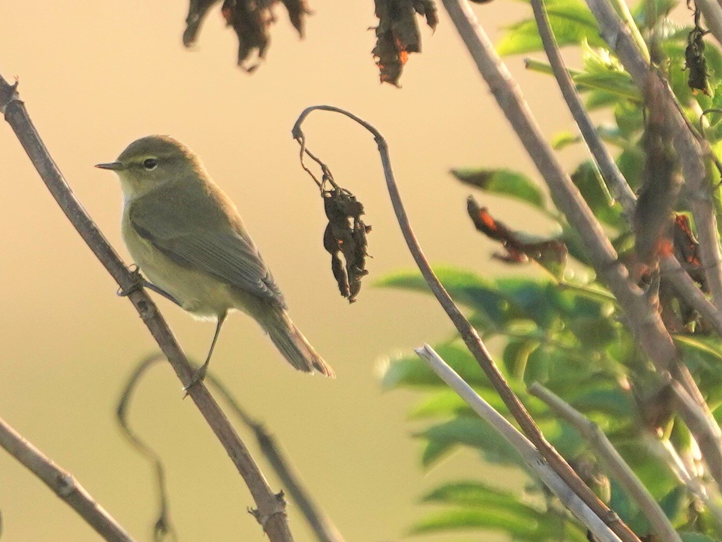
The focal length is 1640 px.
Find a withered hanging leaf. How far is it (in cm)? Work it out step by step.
Position in the image: (655, 181)
Edges: (652, 268), (659, 77)
Apparent size = sqrt((659 - 652)**2 + (268 - 77)**2) = 191 px
True size ~ 5.8 cm
Distance = focal length * true size / apparent size = 1640 * 5.8 / 191 = 49.8 cm
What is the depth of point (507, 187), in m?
0.658
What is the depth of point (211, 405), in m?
0.642
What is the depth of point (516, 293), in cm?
68.2
